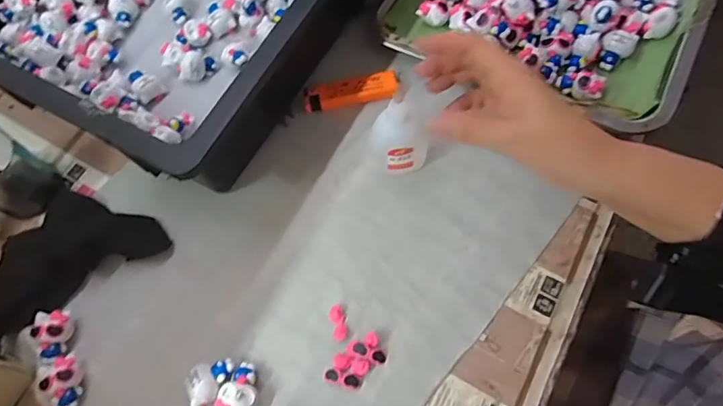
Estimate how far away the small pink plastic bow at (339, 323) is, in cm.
35.4
